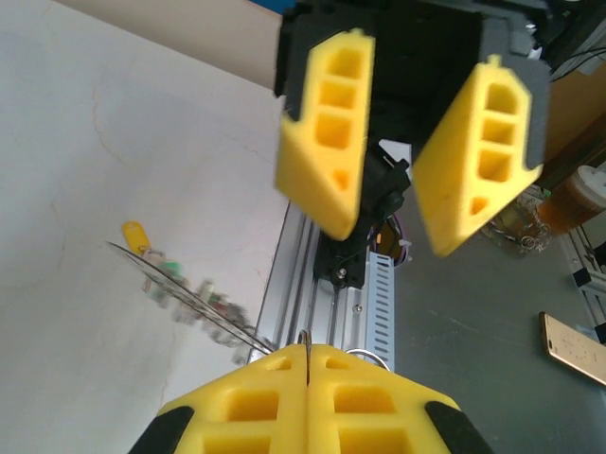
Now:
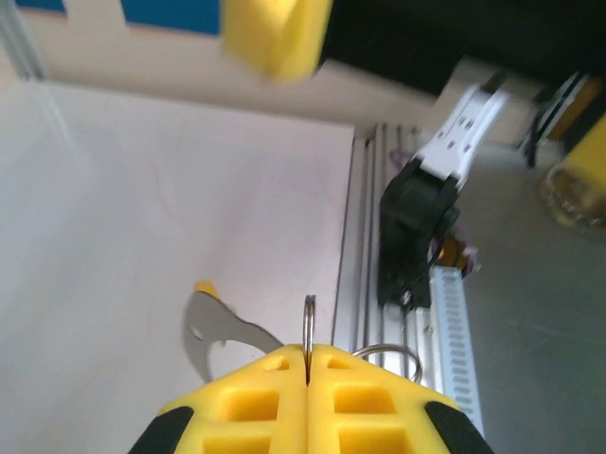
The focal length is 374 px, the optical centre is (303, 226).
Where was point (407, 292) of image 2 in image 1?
[343, 270]
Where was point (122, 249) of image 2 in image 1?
[40, 171]
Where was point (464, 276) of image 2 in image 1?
[396, 265]
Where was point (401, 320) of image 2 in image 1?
[333, 294]
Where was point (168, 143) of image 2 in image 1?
[113, 74]
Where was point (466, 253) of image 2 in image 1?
[401, 243]
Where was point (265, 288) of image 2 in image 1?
[200, 242]
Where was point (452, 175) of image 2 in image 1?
[404, 160]
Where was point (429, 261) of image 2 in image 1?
[367, 241]
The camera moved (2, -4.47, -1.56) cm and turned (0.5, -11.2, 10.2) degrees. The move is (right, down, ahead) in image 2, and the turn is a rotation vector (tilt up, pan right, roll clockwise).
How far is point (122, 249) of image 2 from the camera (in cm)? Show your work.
In image 1: (40, 171)
Lens distortion: small
With the camera's turn undone = (40, 171) rotated by (-0.5, 11.2, -10.2) degrees = (133, 216)
Shift in y = 216 - 249 = -33 px
Pixels from centre = 216 - 226 = -10 px
Depth = (focal length * move down - pixels from centre * move ahead) / shift = (374 * (-4.47) - (-10) * (-1.56)) / (-33) = (-1671.78 - 15.6) / (-33) = -1687.38 / (-33) = 51.1 cm
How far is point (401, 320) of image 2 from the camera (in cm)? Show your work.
In image 1: (333, 294)
Lens distortion: small
With the camera's turn undone = (333, 294) rotated by (-0.5, 11.2, -10.2) degrees = (421, 287)
Shift in y = 287 - 320 = -33 px
Pixels from centre = 287 - 226 = 61 px
Depth = (focal length * move down - pixels from centre * move ahead) / shift = (374 * (-4.47) - 61 * (-1.56)) / (-33) = (-1671.78 - (-95.16)) / (-33) = -1576.62 / (-33) = 47.8 cm
